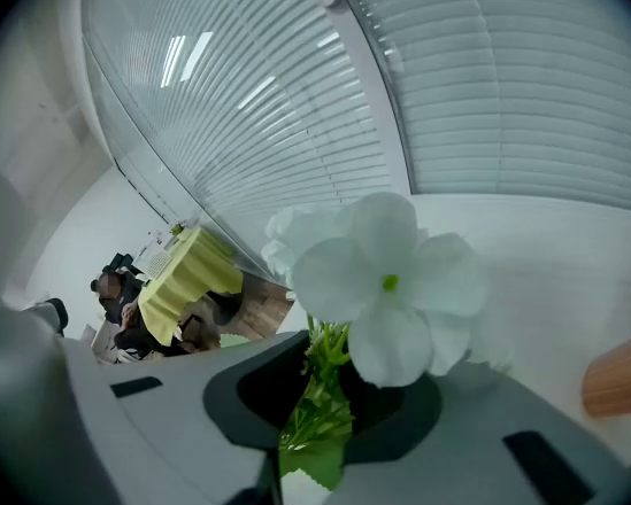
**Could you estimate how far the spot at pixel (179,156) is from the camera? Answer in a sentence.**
The spot at pixel (179,156) lies at roughly 62.4 centimetres from the camera.

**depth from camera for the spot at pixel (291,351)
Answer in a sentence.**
Seen from the camera, the spot at pixel (291,351) lies at a depth of 8.2 centimetres.

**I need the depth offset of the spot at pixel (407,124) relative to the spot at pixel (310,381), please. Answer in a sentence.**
The spot at pixel (407,124) is more remote from the camera than the spot at pixel (310,381) by 12.1 centimetres.

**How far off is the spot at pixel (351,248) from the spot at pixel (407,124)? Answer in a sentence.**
From the spot at pixel (407,124) to the spot at pixel (351,248) it is 27.5 centimetres.

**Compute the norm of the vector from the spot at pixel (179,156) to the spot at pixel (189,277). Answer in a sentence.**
The distance of the spot at pixel (179,156) from the spot at pixel (189,277) is about 77.8 centimetres.

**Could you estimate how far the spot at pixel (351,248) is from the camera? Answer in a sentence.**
The camera sees the spot at pixel (351,248) at a depth of 7.8 centimetres.

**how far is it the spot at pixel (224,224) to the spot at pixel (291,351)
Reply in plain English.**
Straight-line distance, the spot at pixel (224,224) to the spot at pixel (291,351): 108.6 centimetres.

